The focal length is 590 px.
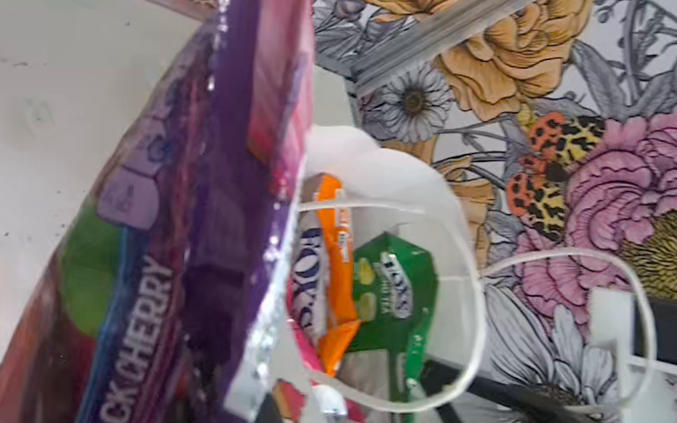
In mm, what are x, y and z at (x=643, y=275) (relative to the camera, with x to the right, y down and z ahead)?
(334, 57, 778)

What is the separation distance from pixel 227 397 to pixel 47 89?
0.520 meters

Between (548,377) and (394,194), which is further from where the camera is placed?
(548,377)

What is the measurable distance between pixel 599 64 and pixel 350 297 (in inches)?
22.57

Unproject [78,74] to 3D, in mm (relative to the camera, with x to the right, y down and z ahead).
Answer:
(-260, -126, 545)

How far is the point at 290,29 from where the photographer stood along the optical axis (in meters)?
0.081

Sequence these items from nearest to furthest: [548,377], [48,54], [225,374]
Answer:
1. [225,374]
2. [48,54]
3. [548,377]

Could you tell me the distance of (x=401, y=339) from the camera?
39.1 cm

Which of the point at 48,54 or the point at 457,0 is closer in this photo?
the point at 48,54

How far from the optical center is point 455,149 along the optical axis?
927 mm

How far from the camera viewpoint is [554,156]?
84.3 centimetres

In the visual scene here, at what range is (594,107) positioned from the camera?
81.5 centimetres

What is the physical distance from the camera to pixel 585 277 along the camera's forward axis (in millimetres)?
819

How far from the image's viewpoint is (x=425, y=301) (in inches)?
15.68

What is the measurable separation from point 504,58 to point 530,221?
0.710ft

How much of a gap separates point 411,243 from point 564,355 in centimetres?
48.6

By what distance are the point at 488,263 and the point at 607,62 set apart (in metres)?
0.288

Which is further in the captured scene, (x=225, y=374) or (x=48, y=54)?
(x=48, y=54)

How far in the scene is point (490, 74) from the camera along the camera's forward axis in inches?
35.38

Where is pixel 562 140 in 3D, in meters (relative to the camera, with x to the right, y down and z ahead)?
(0.280, -0.094, 0.838)

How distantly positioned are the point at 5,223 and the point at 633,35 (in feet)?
2.442

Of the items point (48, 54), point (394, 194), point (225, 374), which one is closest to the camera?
point (225, 374)

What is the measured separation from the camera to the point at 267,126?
0.080 metres
